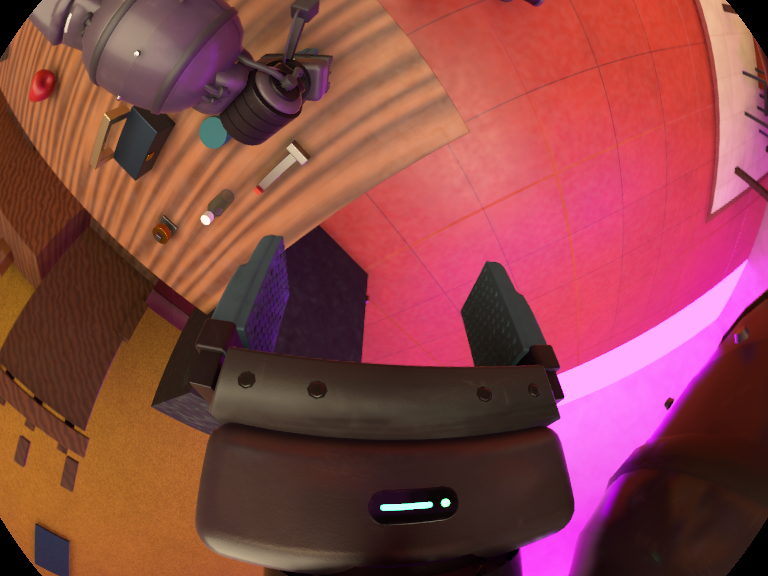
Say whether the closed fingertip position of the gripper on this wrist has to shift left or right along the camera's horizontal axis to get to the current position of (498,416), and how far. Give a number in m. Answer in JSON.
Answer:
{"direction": "right", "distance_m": 0.030}

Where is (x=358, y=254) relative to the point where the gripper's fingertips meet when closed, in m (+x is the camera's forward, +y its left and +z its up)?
(1.419, 0.147, 0.189)

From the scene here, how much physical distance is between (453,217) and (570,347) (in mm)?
2150

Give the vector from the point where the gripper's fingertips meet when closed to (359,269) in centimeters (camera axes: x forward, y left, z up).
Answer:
(145.7, 14.5, 10.4)

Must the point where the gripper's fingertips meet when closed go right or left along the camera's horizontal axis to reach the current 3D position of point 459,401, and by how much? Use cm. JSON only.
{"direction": "right", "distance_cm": 2.0}

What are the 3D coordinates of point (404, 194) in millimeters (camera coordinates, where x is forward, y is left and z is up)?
(1274, -101, 461)

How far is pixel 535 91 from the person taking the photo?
0.84 m

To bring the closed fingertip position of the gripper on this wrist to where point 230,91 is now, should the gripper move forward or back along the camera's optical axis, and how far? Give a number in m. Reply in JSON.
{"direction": "forward", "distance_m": 0.033}

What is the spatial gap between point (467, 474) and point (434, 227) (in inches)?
56.38

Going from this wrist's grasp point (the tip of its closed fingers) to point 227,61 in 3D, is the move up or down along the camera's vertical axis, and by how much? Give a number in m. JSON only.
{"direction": "up", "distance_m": 0.183}

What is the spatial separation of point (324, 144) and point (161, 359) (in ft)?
5.80

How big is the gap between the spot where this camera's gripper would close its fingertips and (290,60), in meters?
0.28

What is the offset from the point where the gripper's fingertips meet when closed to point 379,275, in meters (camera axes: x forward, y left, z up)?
(1.536, 0.027, 0.072)

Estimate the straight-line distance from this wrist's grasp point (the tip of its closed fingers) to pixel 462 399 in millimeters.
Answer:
79

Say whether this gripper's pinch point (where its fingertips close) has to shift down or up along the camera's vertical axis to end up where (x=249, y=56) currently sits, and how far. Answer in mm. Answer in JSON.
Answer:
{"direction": "up", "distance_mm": 216}

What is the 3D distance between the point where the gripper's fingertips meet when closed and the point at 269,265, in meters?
0.06

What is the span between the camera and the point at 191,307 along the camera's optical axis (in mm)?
1779

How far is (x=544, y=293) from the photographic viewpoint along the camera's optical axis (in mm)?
1763

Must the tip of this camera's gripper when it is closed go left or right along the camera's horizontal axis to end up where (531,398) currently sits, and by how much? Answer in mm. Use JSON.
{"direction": "right", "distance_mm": 43}

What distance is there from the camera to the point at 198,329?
2.761ft
